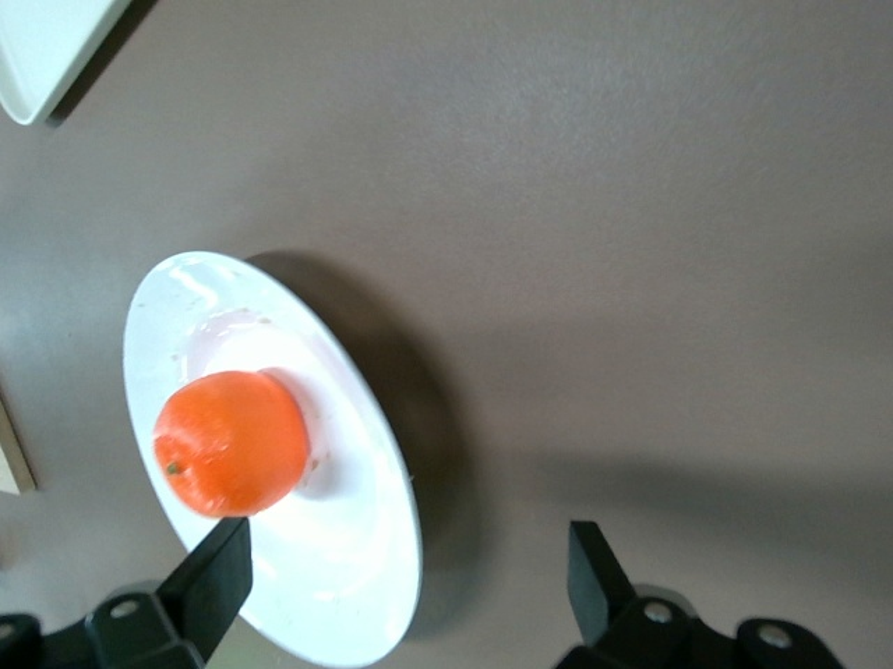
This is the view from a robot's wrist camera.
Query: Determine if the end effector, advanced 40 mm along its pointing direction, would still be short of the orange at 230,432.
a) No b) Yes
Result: b) Yes
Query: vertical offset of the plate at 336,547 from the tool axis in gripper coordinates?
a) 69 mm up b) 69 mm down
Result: b) 69 mm down
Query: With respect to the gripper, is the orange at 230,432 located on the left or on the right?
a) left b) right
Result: a) left
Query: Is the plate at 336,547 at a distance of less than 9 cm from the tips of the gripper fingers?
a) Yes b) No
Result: b) No
